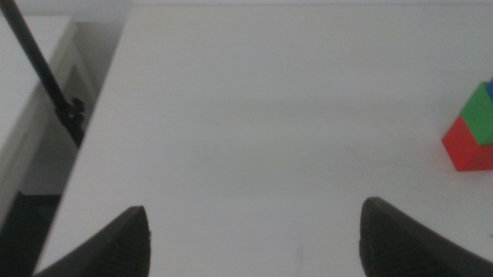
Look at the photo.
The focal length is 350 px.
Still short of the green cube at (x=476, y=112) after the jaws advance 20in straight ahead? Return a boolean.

false

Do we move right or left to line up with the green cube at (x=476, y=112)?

Pretty sure it's right.

